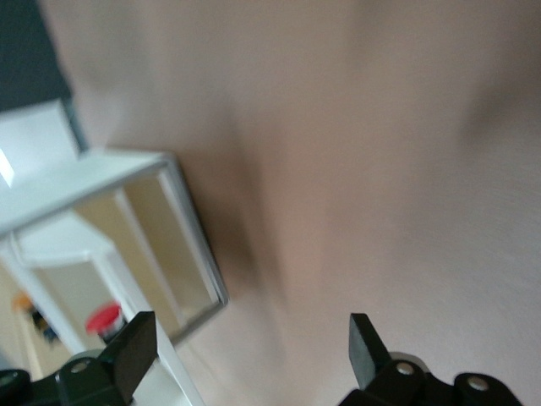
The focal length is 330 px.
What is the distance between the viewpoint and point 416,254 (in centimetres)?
24.2

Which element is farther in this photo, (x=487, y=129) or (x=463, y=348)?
(x=463, y=348)

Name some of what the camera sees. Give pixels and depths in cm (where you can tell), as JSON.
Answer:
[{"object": "drawer", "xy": [195, 245], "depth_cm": 51.8}, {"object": "red cap", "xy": [104, 320]}]

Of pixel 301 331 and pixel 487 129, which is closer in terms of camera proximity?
pixel 487 129

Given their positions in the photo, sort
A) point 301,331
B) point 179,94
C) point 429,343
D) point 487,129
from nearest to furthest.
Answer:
point 487,129, point 429,343, point 179,94, point 301,331

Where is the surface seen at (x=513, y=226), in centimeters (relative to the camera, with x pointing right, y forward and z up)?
(13.7, 18.5, -1.1)

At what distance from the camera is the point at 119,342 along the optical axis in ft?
0.39

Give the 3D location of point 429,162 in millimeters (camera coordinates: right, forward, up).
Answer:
(97, 203, 27)

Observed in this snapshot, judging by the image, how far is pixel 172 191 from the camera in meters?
0.48

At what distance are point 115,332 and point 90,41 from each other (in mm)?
429

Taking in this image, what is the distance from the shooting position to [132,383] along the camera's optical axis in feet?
0.41

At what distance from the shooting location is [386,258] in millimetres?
265

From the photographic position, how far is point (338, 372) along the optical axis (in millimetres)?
411

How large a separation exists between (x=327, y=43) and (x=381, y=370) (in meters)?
0.20

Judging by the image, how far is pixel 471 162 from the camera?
185 mm

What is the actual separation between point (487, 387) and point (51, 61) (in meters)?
0.84

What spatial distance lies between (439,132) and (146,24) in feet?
1.09

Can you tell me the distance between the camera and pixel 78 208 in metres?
0.39
